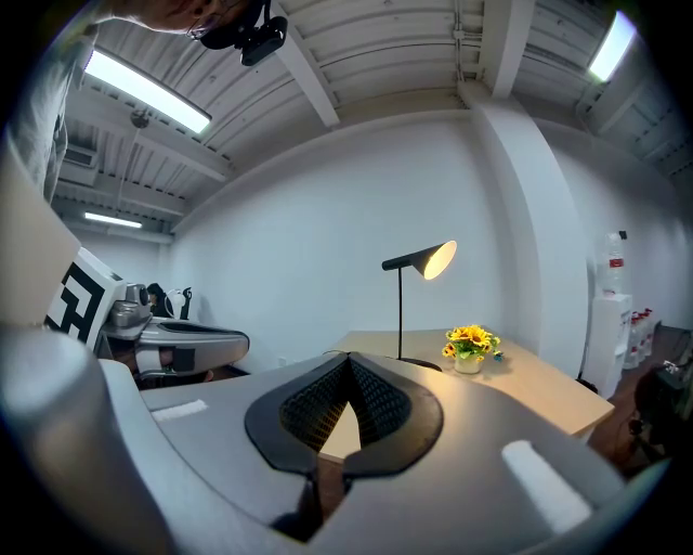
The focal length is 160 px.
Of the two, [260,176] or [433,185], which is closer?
[433,185]

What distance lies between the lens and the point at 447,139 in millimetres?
1010

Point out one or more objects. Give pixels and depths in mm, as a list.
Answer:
- lamp (423, 260): 472 mm

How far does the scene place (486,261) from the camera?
3.047ft

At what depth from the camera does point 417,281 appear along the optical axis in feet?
3.593

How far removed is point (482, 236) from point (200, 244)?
3.601 m

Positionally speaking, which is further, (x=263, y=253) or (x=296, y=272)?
(x=263, y=253)

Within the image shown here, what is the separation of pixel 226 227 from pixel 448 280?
2.569 meters

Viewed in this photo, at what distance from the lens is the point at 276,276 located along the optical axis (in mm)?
1532

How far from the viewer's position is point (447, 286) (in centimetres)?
102.2

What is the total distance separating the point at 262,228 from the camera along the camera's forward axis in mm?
1621

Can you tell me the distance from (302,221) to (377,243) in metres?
0.726

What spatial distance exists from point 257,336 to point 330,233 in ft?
4.531

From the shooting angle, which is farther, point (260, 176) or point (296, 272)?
point (260, 176)

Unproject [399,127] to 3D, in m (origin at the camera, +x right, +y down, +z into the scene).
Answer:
(0.470, -1.341, 1.152)

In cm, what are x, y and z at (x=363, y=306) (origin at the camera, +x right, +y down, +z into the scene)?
(12.1, 24.1, 122.8)

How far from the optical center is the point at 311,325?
138.1 cm

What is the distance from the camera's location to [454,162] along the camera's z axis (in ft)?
3.286
